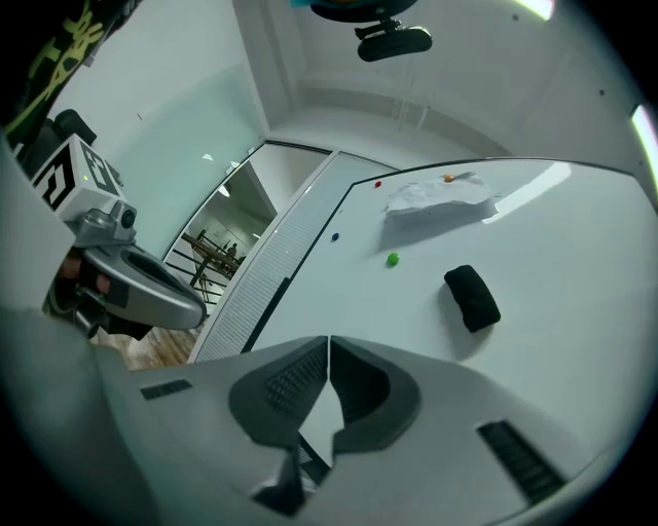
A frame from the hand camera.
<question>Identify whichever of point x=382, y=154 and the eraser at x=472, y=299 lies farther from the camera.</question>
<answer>Point x=382, y=154 is further away.</answer>
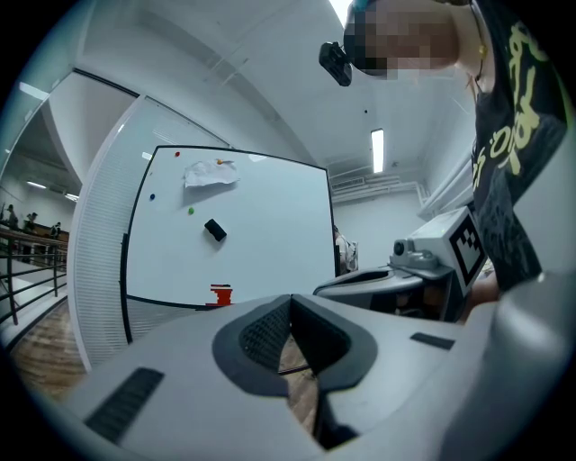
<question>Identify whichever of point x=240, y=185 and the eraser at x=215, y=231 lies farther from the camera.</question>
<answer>Point x=240, y=185 is further away.</answer>
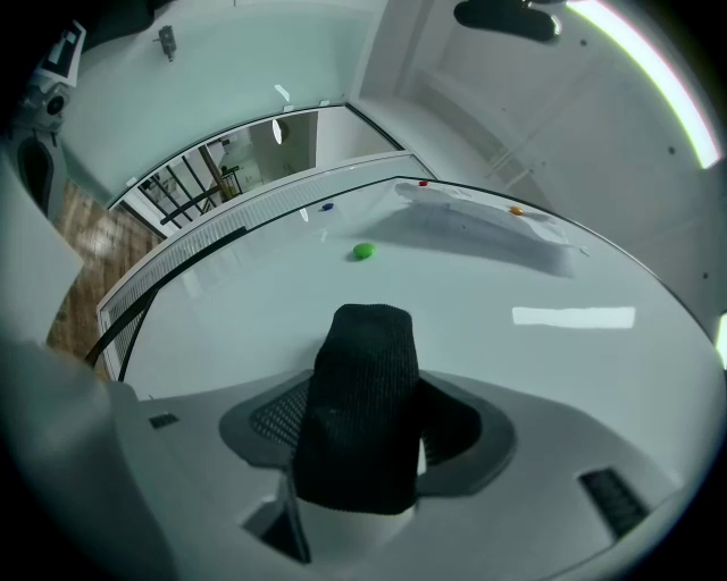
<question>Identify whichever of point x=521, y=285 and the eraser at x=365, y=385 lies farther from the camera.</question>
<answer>Point x=521, y=285 is further away.</answer>
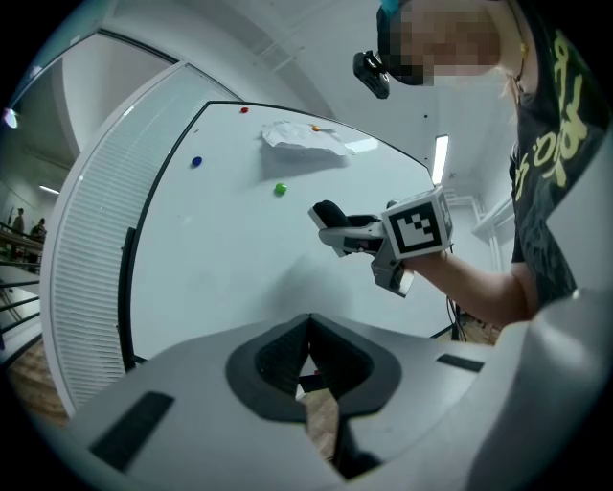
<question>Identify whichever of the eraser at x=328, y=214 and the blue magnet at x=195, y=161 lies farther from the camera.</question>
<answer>The blue magnet is further away.</answer>
